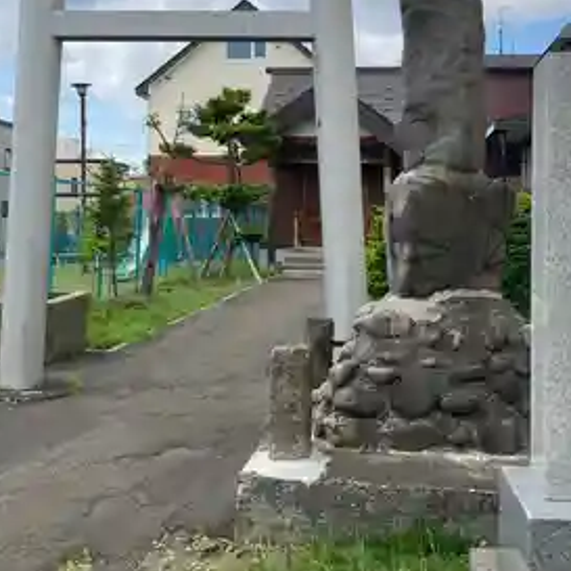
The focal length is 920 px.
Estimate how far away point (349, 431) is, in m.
4.695
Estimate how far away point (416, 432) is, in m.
4.684
